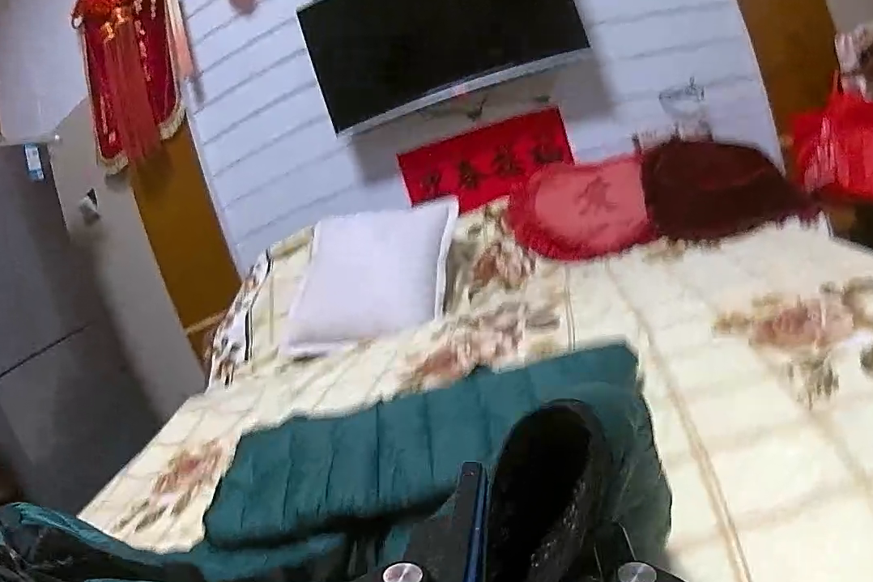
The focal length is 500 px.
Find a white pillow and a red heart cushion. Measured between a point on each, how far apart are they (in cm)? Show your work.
White pillow: at (378, 268), depth ~ 110.9 cm
Red heart cushion: at (567, 213), depth ~ 127.8 cm
Offset across the image ~ 48.5 cm
Depth offset = 127.8 - 110.9 = 16.9 cm
Straight-line distance = sqrt(offset across the image**2 + depth offset**2) = sqrt(48.5**2 + 16.9**2) = 51.4 cm
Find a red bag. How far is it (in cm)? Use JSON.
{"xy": [836, 143], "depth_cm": 99.9}
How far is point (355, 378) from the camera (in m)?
0.850
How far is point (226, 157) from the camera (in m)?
1.353
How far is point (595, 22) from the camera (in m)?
1.181
